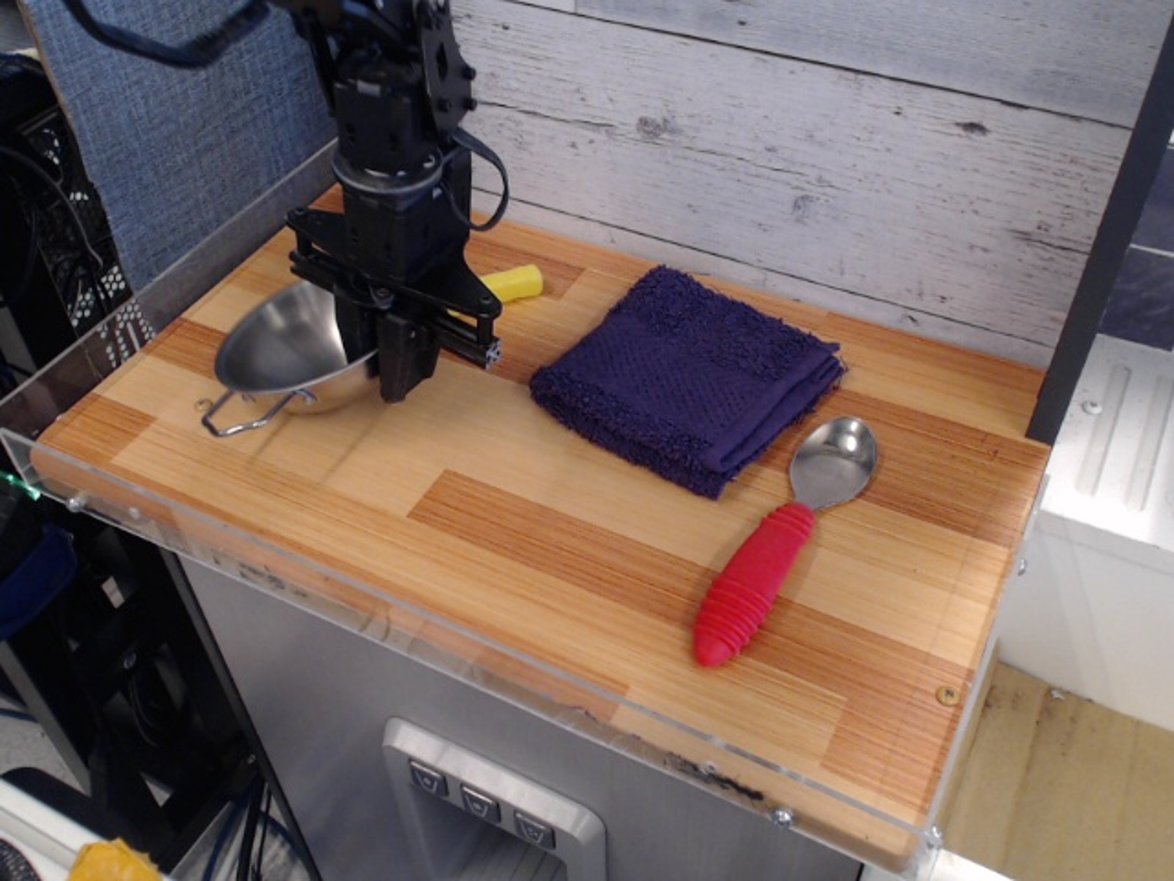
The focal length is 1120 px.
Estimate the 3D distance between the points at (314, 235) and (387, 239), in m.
0.046
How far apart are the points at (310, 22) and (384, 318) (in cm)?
11.5
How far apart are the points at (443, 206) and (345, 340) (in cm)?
7.3
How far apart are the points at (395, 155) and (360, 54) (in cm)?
3.8
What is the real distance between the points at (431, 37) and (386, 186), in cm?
5.6
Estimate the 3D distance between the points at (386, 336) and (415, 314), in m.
0.017
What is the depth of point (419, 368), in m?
0.480
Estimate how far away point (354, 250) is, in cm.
43.8
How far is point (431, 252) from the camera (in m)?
0.446
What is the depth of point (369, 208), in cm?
41.9
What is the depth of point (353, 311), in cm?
45.5
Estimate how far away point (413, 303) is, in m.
0.444
